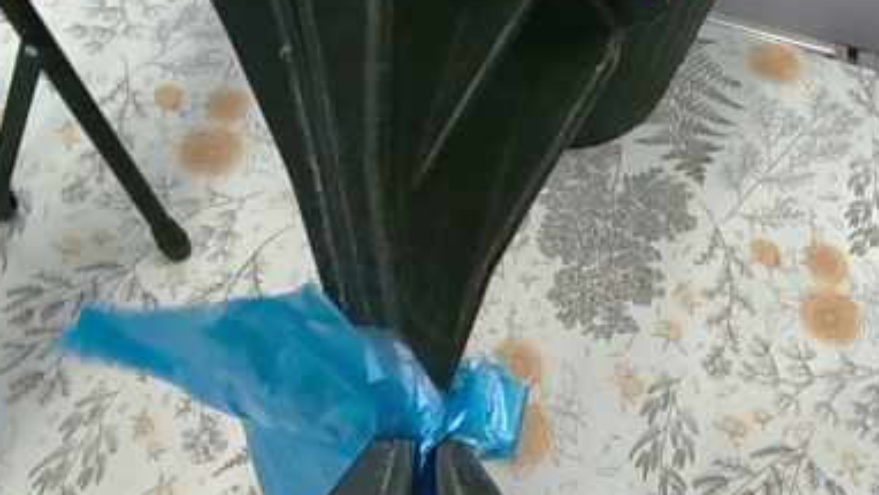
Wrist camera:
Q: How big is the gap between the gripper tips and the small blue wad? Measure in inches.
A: 0.8
